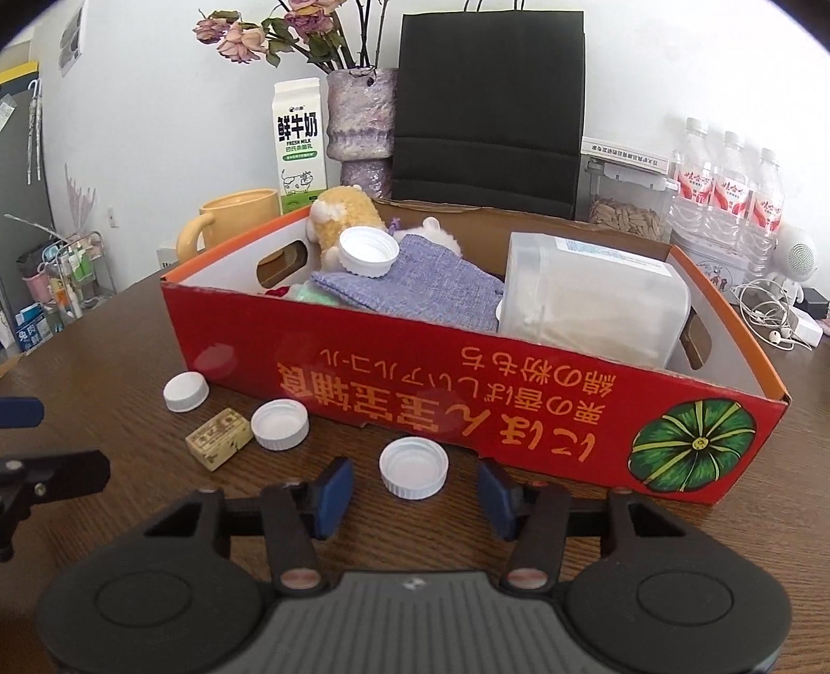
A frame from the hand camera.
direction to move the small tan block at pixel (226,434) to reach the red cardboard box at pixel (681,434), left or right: right
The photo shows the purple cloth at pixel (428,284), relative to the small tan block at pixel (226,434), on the right.
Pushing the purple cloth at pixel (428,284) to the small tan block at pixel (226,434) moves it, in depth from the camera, closer
